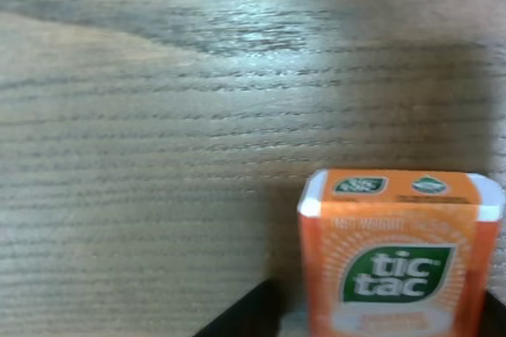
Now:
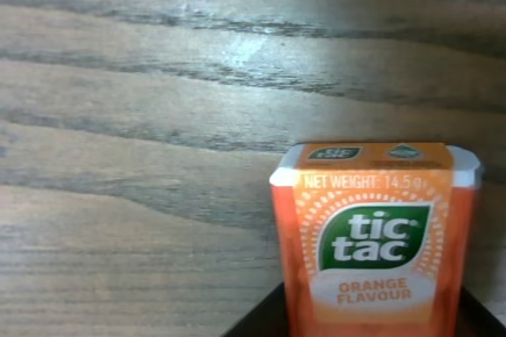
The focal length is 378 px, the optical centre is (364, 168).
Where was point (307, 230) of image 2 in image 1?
moved
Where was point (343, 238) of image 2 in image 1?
moved
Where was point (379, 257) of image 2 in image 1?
moved
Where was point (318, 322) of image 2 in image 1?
moved
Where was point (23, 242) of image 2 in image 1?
[341, 36]
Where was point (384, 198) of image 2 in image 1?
moved
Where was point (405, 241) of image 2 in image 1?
moved
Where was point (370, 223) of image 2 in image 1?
moved
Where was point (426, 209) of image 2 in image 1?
moved
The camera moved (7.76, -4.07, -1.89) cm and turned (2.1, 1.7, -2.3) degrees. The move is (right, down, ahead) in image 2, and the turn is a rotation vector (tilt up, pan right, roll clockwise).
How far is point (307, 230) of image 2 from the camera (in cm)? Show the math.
Match in image 1: it moved, so can't triangulate
Depth by eye ≈ 6.9 cm
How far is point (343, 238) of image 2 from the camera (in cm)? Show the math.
Match in image 1: it moved, so can't triangulate
Depth by eye ≈ 7.0 cm
